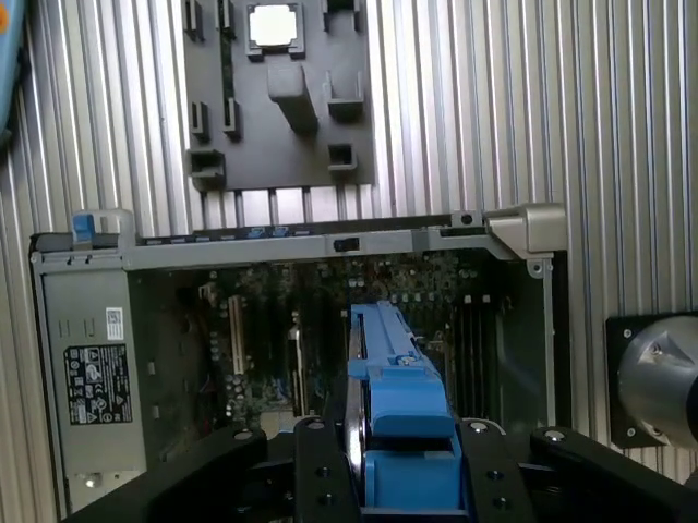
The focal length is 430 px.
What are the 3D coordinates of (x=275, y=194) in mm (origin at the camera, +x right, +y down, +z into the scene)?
(-87, -80, 491)

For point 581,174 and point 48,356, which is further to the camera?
point 581,174

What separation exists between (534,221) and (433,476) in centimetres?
27.4

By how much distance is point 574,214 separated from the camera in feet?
1.617

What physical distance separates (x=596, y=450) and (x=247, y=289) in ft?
1.380

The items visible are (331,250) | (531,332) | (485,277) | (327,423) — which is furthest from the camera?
(485,277)

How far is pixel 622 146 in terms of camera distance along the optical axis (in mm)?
489

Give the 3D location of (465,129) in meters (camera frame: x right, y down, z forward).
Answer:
(0.130, -0.154, 0.486)

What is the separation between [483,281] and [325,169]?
21.7 centimetres

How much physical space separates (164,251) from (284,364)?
21.1 centimetres

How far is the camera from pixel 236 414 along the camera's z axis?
1.598 ft

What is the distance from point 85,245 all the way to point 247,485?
0.305 m

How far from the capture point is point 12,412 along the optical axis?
1.672ft

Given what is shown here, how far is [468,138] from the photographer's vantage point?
0.486 meters

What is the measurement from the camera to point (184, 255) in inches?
12.75

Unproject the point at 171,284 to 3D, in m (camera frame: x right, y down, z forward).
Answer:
(-0.171, 0.020, 0.406)

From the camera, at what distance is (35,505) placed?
1.702 ft

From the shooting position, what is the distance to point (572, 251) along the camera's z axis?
0.497 m

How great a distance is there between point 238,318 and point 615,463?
42.3cm

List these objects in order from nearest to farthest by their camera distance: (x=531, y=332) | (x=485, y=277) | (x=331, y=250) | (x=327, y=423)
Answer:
(x=327, y=423) → (x=331, y=250) → (x=531, y=332) → (x=485, y=277)

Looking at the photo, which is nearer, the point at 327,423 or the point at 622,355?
the point at 327,423

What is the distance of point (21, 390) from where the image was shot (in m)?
0.507
